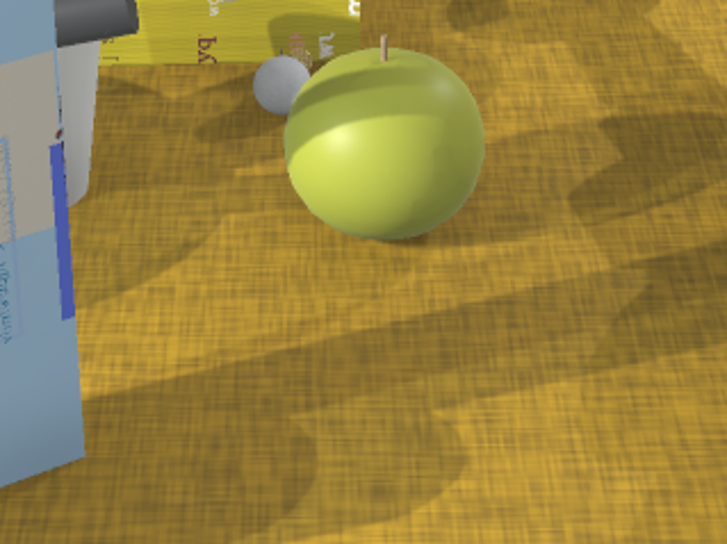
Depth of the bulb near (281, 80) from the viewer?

42.9 inches.

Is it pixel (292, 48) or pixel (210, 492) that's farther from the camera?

Pixel (292, 48).

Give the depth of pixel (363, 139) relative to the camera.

37.9 inches.

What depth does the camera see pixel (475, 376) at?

36.2 inches.

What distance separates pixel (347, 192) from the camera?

38.2 inches.

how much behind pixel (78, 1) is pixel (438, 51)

11.5 inches.

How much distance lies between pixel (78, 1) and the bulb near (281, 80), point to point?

9.0 inches.

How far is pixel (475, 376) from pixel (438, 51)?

11.1 inches.

